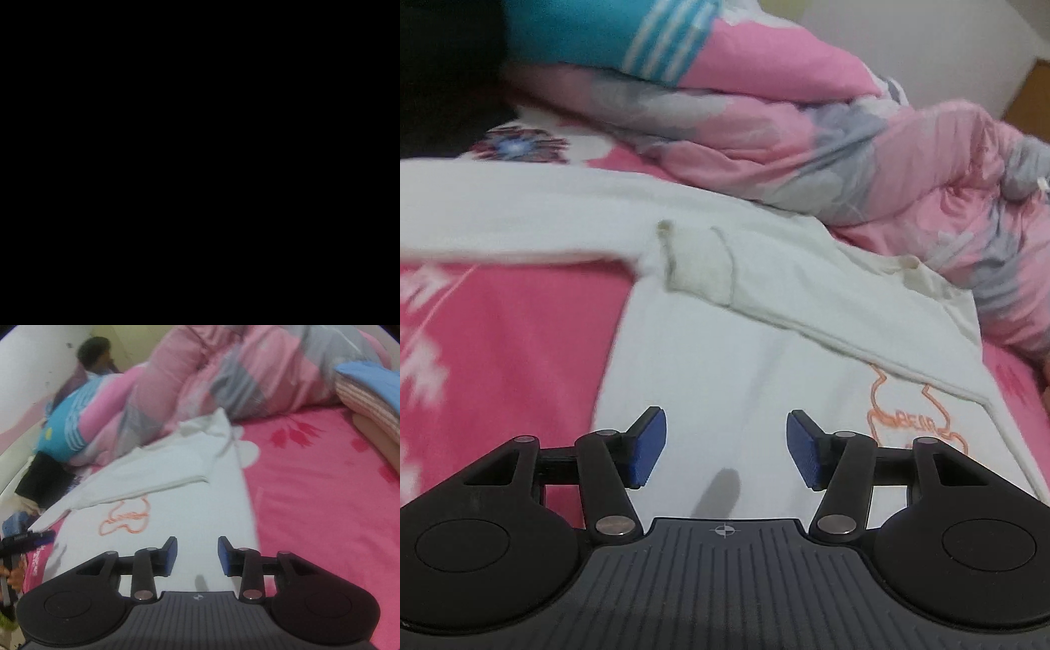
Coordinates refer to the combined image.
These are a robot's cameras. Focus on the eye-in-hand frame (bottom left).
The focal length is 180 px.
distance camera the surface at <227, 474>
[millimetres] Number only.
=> 294
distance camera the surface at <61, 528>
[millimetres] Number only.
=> 422
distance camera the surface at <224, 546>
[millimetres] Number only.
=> 115
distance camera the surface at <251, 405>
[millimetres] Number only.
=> 394
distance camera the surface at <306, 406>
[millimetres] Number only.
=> 371
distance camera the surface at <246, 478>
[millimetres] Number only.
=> 291
